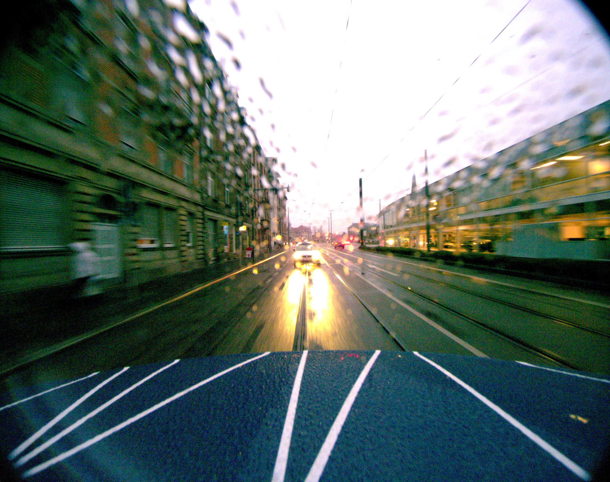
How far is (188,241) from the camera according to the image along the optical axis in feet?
43.0

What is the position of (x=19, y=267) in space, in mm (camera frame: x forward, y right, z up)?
(5182, -6934, -594)

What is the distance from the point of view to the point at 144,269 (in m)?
9.02

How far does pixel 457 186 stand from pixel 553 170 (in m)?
5.40

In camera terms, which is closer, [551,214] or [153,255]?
[153,255]

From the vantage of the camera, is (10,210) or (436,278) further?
(436,278)

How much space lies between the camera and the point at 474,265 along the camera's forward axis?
34.8 feet

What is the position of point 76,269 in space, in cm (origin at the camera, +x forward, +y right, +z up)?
(560, -601, -68)

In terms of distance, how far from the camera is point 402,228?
29670 millimetres

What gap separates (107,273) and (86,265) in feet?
7.99

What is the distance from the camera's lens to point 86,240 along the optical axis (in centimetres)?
658

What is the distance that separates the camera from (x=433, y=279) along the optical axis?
856cm

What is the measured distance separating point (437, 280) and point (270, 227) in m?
28.6

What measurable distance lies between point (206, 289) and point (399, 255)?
651 inches

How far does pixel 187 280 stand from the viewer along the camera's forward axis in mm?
9958

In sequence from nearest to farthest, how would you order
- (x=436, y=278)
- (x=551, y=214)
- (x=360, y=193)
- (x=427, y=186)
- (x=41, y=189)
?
(x=41, y=189), (x=436, y=278), (x=551, y=214), (x=427, y=186), (x=360, y=193)

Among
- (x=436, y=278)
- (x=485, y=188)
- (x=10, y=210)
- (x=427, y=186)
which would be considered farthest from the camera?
(x=427, y=186)

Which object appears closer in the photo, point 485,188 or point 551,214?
point 551,214

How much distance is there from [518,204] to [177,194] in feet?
65.6

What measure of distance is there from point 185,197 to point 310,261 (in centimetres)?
828

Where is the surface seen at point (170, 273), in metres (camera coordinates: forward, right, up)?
(10.55, -6.67, -1.48)

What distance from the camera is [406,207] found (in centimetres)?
3042

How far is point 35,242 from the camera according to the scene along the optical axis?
5633 millimetres
